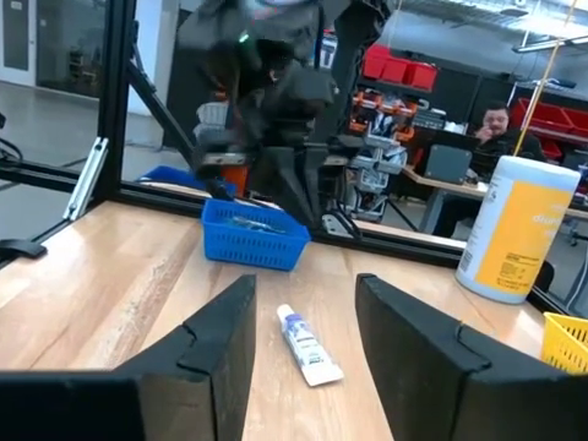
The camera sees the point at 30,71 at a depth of 407.8cm.
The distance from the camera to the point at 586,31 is 376.3cm.
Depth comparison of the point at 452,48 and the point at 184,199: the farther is the point at 452,48.
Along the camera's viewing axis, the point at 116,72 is 59.3cm out.
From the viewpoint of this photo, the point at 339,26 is 60.9cm away.
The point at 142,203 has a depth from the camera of 67.9cm.
